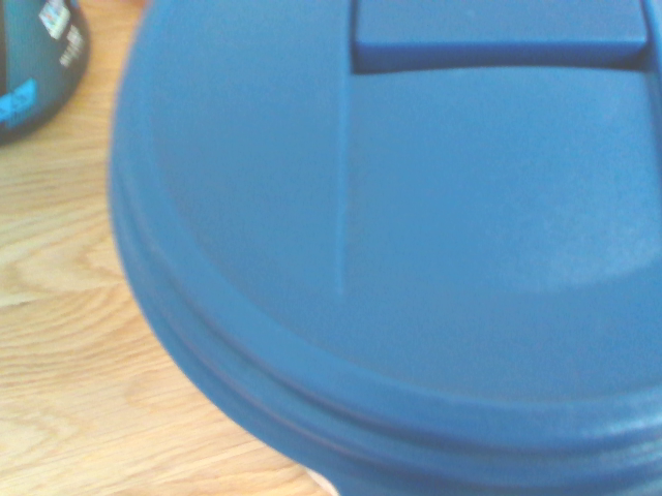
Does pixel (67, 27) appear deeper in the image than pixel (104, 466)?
yes

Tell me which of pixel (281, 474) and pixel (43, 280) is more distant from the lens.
It would be pixel (43, 280).

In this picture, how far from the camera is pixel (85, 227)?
Somewhere near 337 mm.

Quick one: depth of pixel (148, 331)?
I'd estimate 312 mm.

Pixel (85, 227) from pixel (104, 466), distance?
Straight line: 124 mm.

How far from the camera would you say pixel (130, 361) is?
306 mm.

